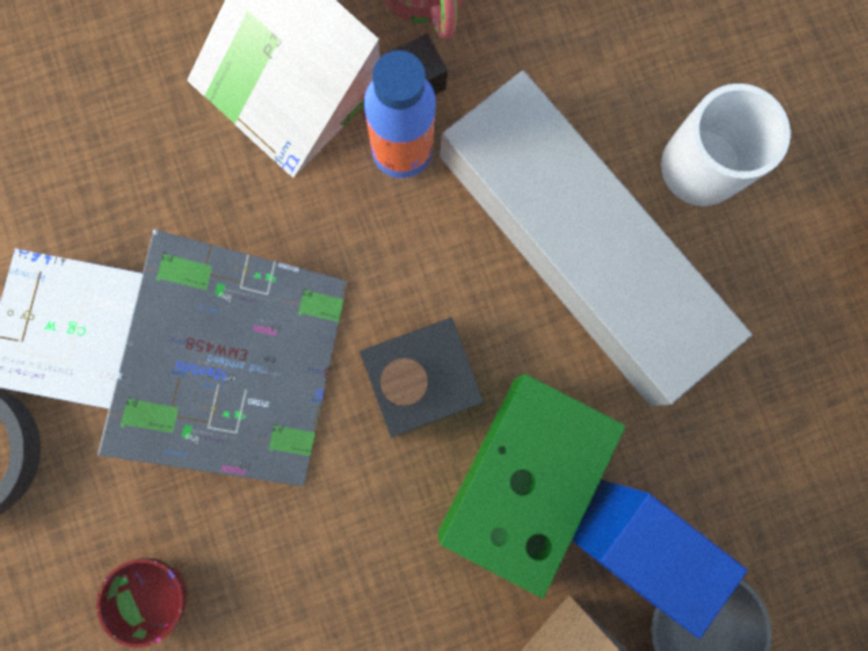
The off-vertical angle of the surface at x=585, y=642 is 0 deg.
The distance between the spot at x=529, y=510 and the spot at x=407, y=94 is 25.8 centimetres.
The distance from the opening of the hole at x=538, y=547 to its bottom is 2.5 centimetres.
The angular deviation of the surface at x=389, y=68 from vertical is 90 deg.
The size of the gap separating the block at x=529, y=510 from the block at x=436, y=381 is 1.3 centimetres.
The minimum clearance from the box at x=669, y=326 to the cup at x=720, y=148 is 4.2 centimetres.
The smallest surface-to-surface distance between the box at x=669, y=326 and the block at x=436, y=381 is 7.0 centimetres.
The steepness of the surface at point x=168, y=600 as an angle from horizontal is 0 deg.
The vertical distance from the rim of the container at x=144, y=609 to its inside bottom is 2.1 centimetres.
